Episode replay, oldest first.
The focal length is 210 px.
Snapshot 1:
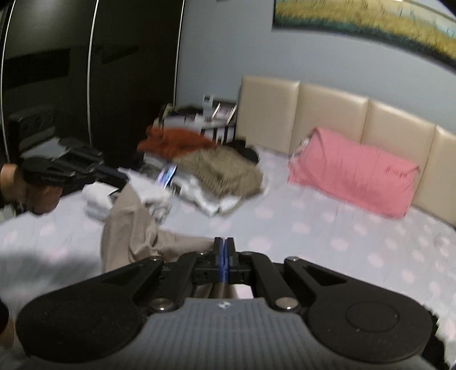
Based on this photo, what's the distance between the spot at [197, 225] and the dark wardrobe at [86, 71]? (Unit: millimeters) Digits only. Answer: 1504
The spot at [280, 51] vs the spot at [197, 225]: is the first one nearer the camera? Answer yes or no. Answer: No
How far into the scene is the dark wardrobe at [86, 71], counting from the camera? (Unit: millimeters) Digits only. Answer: 1164
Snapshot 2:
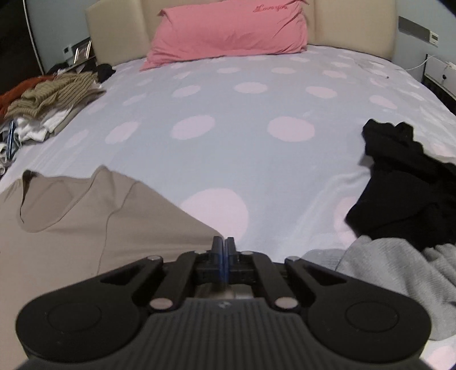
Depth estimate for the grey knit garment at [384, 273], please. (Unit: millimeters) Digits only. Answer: 104
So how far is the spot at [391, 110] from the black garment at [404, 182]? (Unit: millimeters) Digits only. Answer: 298
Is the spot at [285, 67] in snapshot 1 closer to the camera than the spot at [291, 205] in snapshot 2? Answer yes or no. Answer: No
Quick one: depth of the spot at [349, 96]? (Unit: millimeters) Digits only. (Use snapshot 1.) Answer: 1002
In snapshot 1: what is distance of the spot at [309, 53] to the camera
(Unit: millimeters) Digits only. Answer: 1110
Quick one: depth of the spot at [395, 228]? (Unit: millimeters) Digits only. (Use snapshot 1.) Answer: 723
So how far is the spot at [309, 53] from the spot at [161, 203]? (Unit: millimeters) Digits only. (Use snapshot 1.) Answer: 1310
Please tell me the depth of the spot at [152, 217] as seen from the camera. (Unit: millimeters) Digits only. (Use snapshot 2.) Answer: 194
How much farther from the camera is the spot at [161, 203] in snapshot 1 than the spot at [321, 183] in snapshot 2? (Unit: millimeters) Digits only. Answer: 449
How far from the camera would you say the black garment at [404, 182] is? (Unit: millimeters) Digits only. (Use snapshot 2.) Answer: 134
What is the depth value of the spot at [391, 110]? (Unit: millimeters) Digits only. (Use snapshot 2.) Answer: 311
